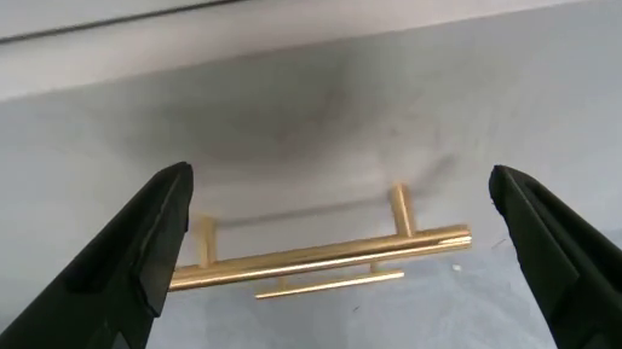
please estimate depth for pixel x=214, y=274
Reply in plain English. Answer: Estimated at 218 millimetres.
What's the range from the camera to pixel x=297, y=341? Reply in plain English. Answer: About 593 millimetres.
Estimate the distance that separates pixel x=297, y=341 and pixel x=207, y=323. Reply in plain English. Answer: Estimated: 144 millimetres.
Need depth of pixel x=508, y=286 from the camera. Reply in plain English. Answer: 586 millimetres, roughly.
